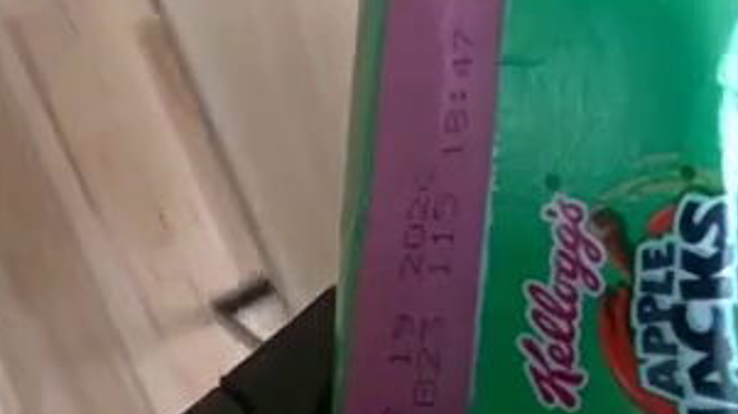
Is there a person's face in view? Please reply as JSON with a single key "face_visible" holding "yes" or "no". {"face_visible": "no"}
Calculate the distance from the spot at (692, 113) to the green cereal box at (555, 231). (in metres) Number only. 0.016
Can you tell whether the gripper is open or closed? No, too little of the dark shape at the bottom edge is in view to tell whether the gripper is open or closed.
Of the green cereal box at (555, 231) and the spot at (114, 255), which one is farther from the camera? spot at (114, 255)
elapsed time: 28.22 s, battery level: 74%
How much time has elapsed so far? The elapsed time is 28.22 s.
So how far away from us is the spot at (261, 327) in this picture (metres)? Number only. 0.390
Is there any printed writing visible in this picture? Yes, there is printed writing visible.
